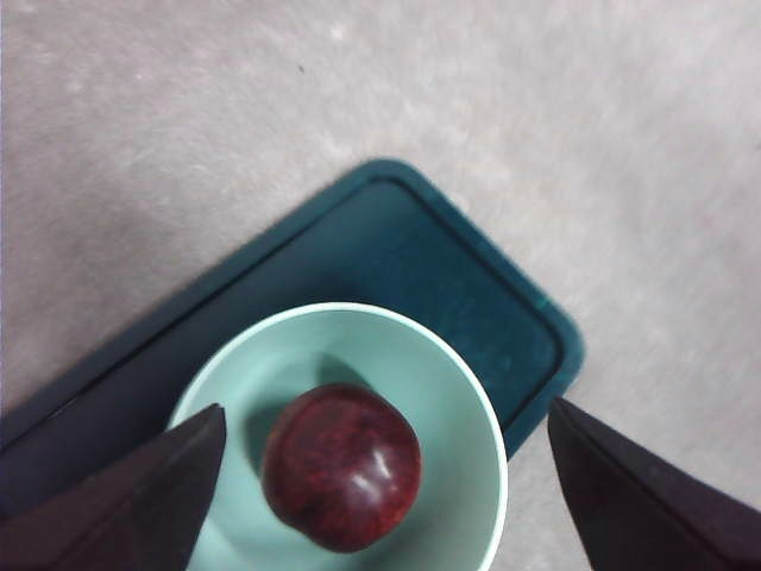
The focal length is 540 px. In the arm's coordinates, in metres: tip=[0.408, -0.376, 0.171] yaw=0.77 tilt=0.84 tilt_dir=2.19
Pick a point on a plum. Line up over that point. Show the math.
Plum: at (341, 465)
Where the gripper would land: (356, 470)
Error right in the picture ≈ -0.005 m
Error up in the picture ≈ 0.002 m
Picture right, in the arm's axes = (cos(yaw), sin(yaw)) = (cos(0.77), sin(0.77)) = (0.718, 0.696)
Picture up, in the arm's axes = (-sin(yaw), cos(yaw)) = (-0.696, 0.718)
Move = error right * picture right + error up * picture up = -0.005 * (0.718, 0.696) + 0.002 * (-0.696, 0.718) = (-0.005, -0.002) m
New position = tip + move = (0.408, -0.376) + (-0.005, -0.002) = (0.403, -0.378) m
Distance to move = sqrt((-0.005)^2 + (-0.002)^2) = 0.005 m
Lined up before the move (within 0.02 m)? 0.005 < 0.02, so yes
